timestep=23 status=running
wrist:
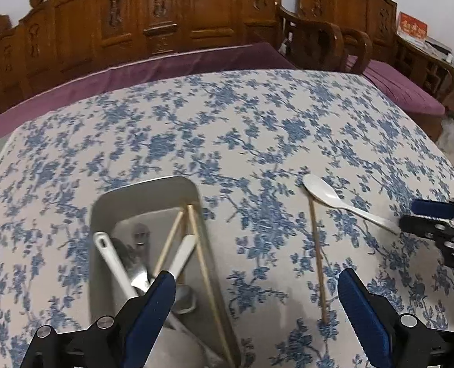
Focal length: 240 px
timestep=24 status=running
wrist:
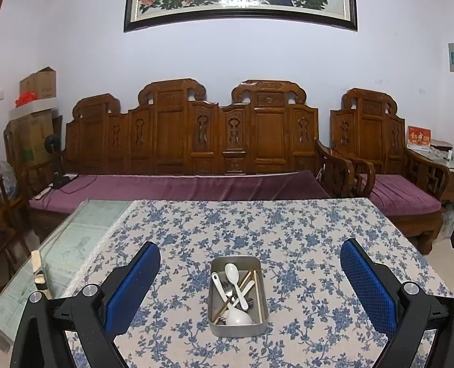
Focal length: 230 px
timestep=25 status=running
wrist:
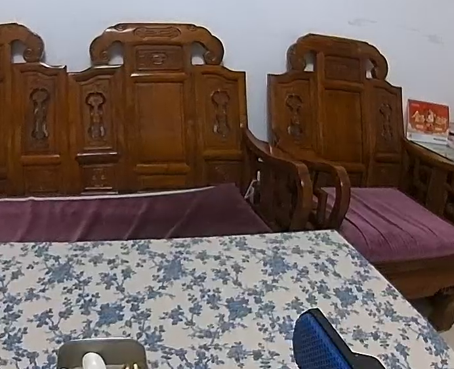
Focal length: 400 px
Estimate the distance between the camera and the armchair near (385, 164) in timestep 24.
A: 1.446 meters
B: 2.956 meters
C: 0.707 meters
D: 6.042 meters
A

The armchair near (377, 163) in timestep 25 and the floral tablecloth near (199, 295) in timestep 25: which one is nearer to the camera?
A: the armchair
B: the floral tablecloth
B

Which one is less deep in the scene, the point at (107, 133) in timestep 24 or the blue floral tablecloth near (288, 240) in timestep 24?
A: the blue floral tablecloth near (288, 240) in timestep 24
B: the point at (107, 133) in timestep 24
A

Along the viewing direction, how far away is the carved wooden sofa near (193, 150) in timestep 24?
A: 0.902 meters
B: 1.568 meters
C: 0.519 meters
B

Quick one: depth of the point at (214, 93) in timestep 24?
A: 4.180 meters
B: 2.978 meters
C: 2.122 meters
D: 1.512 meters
D

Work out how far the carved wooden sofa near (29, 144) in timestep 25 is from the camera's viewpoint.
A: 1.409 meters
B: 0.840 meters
A

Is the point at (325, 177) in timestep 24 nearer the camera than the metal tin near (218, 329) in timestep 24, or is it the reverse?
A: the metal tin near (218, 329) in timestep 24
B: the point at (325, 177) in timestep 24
A

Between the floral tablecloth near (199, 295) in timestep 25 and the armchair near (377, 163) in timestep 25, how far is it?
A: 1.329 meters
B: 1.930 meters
A

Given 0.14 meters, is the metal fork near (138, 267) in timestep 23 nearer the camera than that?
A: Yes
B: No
B

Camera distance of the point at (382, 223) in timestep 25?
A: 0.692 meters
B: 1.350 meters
B

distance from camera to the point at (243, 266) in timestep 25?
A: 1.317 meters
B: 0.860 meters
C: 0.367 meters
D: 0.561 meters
B

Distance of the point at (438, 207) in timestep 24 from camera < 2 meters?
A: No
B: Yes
B

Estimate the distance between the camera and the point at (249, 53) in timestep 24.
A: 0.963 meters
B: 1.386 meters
B

